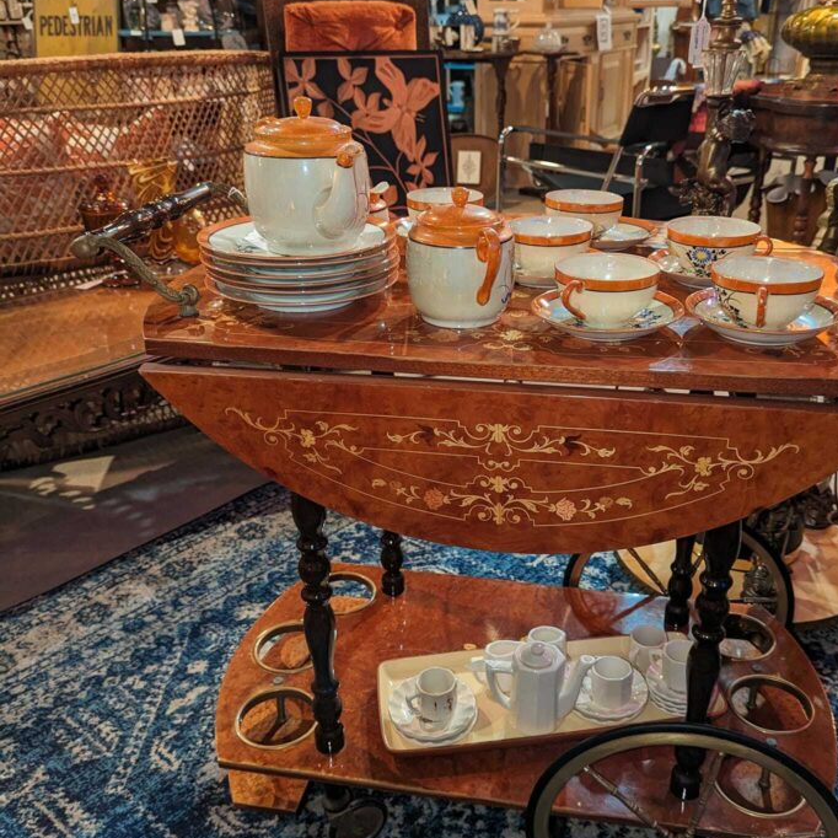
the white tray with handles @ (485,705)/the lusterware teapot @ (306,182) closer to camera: the lusterware teapot
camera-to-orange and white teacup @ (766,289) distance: 102.6 centimeters
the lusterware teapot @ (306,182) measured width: 13.9 centimeters
